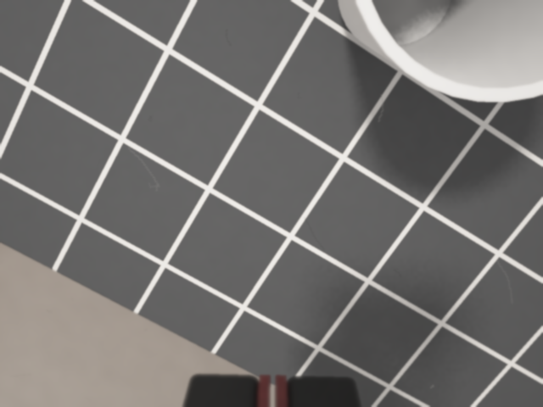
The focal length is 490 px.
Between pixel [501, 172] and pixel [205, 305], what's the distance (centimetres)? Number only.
15.5
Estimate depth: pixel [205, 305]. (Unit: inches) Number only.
9.7
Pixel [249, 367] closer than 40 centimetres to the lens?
Yes
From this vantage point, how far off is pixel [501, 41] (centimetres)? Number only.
14.6
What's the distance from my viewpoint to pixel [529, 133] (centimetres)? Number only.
21.8
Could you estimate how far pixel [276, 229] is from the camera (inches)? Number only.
9.2
